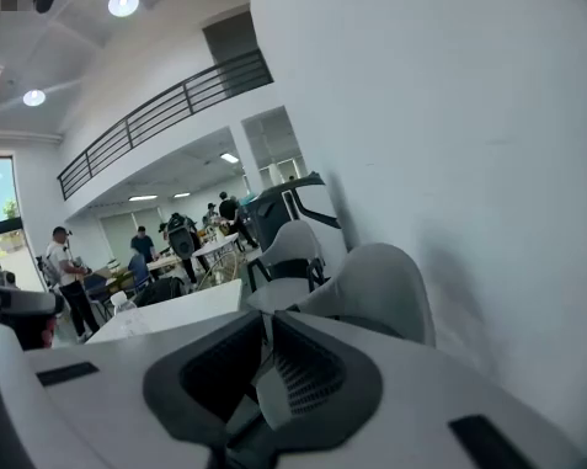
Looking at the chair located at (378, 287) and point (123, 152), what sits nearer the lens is the chair located at (378, 287).
